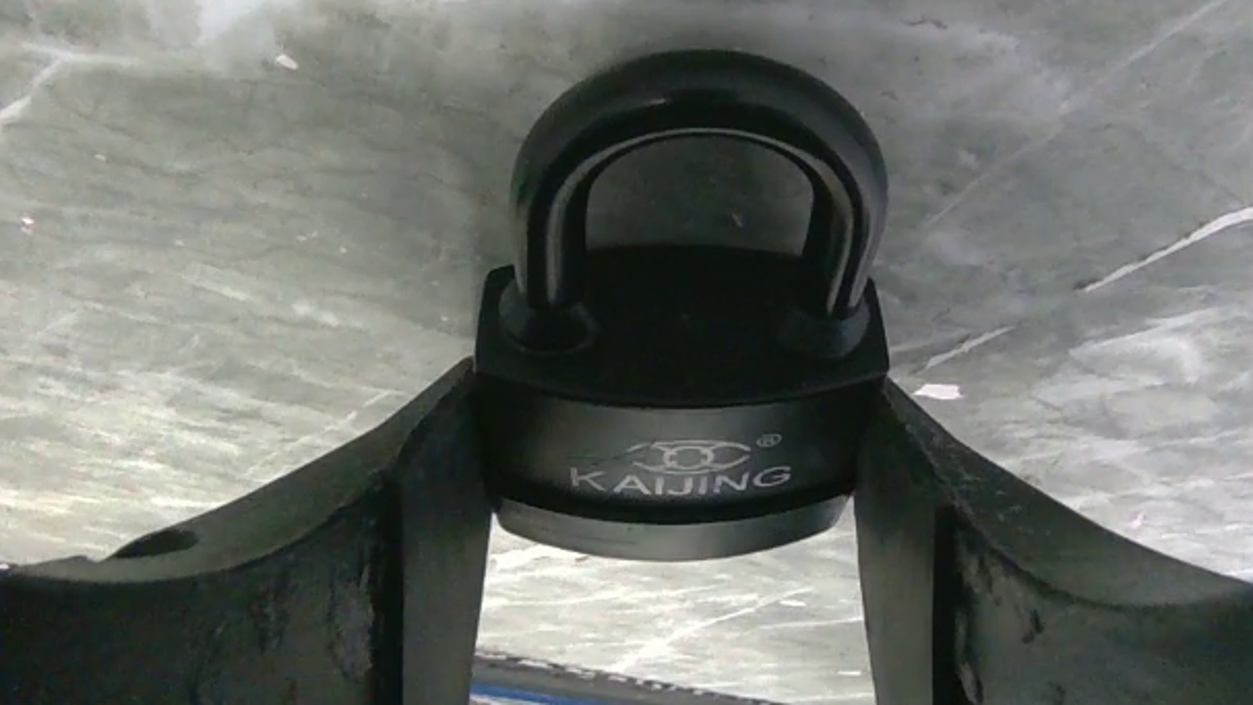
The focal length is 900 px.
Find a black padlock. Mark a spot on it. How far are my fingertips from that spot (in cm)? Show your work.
Where the fingertips would meet: at (684, 381), depth ≈ 14.9 cm
Black padlock: at (677, 362), depth ≈ 11.4 cm
Forward = object depth - fingertip depth = 11.4 - 14.9 = -3.5 cm
Right of the fingertips ≈ 0.0 cm
Down from the fingertips ≈ -0.6 cm
Distance = √(forward² + right² + down²) = √((-3.5)² + 0.0² + (-0.6)²) = 3.6 cm
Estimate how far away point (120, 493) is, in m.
0.21
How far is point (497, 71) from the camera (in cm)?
9.9
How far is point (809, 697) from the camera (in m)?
0.41
